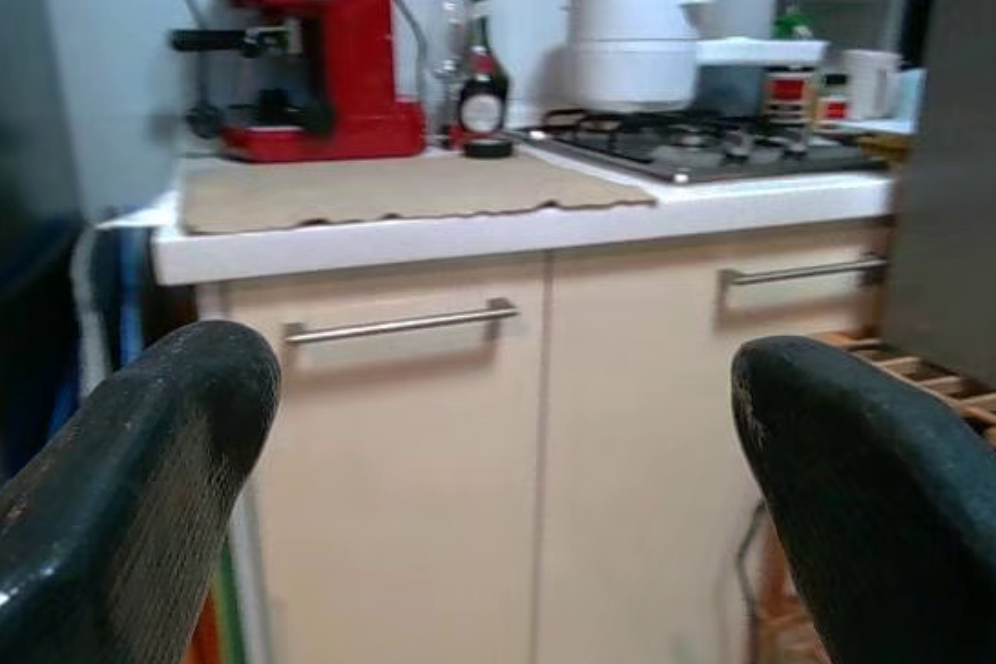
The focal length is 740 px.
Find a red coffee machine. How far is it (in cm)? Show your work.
Position in the image: (298, 37)
Edges: (172, 43), (391, 35)
Span in pixels = √((391 − 172)² + (43 − 35)²) = 219 px
Actual span ≈ 28.7 cm
Distance = focal length × actual span / span in pixels = 740 × 28.7 / 219 = 97.0 cm
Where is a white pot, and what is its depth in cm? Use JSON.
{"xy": [635, 37], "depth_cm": 99.8}
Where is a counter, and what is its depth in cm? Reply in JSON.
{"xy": [398, 238], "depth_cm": 63.4}
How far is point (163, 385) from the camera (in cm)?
7.6
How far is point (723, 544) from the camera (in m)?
0.879
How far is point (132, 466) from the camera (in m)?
0.065
